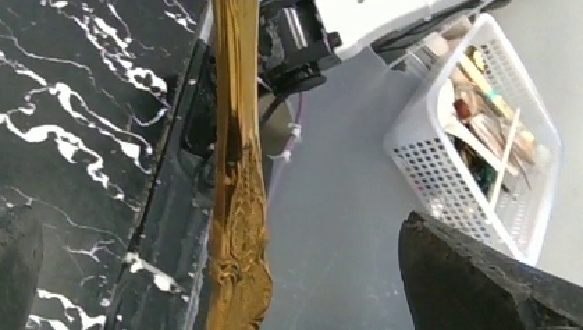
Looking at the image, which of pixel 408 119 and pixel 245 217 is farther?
pixel 408 119

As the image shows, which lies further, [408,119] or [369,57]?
[369,57]

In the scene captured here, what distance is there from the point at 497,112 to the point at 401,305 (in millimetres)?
365

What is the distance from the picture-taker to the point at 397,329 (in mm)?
732

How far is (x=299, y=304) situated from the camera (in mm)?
624

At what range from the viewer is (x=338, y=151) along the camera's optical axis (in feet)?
2.474

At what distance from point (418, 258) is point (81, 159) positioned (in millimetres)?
403

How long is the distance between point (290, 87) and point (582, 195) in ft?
6.917

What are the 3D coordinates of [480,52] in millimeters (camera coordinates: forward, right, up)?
(981, 297, 179)

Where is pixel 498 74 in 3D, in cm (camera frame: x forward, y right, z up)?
(99.1, 32.7, 14.5)

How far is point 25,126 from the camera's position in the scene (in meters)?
0.456

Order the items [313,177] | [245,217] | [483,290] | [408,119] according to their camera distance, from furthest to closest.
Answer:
[408,119] → [313,177] → [245,217] → [483,290]

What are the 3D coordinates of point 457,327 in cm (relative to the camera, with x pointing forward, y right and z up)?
(11.6, 3.0, -3.0)

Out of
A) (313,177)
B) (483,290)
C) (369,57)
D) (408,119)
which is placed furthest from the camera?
(369,57)

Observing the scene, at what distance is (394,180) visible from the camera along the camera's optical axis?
2.717ft

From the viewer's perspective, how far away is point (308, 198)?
26.91 inches

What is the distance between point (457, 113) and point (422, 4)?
1.192 ft

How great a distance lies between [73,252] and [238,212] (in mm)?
358

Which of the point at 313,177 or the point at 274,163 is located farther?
the point at 313,177

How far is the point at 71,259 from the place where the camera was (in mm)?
452

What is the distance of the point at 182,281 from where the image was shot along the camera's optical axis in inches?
20.72

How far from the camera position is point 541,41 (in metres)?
2.721

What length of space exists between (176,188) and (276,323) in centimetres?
16.5
